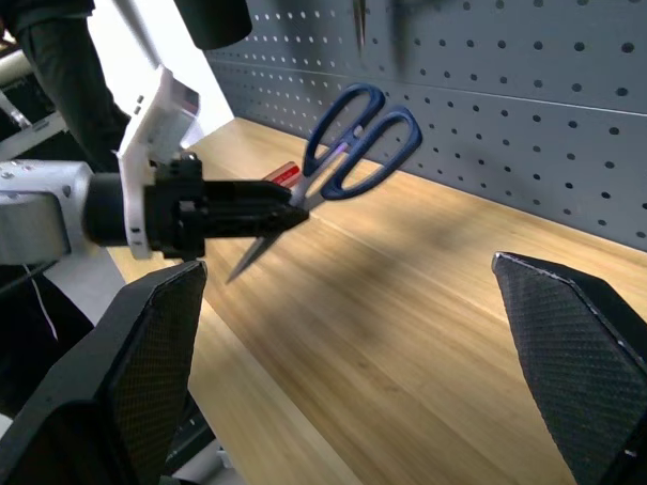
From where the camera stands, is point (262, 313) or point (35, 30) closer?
Point (262, 313)
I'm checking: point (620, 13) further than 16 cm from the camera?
Yep
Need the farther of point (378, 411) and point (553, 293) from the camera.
Point (378, 411)
